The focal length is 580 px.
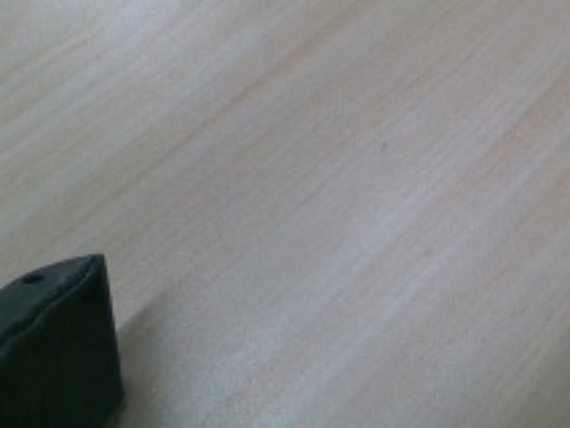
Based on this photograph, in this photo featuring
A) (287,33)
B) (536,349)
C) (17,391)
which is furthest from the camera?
(287,33)

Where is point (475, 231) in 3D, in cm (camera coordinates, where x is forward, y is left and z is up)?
(10.9, -3.7, -0.3)

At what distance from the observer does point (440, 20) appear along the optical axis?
13.6cm

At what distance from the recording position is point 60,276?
0.261 feet

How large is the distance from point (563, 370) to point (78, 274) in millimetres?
79

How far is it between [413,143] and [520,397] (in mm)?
54

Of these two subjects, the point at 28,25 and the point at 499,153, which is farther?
the point at 28,25

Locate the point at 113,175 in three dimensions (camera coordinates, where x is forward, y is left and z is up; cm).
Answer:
(12.2, 3.4, 0.8)

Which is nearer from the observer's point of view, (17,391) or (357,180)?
(17,391)

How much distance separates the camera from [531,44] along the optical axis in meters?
0.13

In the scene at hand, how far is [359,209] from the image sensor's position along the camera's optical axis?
0.372ft

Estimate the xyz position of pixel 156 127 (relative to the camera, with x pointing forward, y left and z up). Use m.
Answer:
(0.127, 0.027, 0.018)

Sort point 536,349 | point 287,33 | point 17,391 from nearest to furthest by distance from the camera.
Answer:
point 17,391 < point 536,349 < point 287,33

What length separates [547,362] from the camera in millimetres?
96

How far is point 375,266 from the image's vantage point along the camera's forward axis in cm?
10.8

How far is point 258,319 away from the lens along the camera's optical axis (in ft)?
0.34

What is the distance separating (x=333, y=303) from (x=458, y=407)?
0.093ft

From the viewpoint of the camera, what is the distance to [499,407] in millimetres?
93

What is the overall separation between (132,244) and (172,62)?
45 mm

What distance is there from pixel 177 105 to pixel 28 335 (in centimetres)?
7.2

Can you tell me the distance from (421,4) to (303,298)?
7.9 cm

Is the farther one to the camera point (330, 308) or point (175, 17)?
point (175, 17)

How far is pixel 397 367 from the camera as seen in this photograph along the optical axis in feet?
0.32
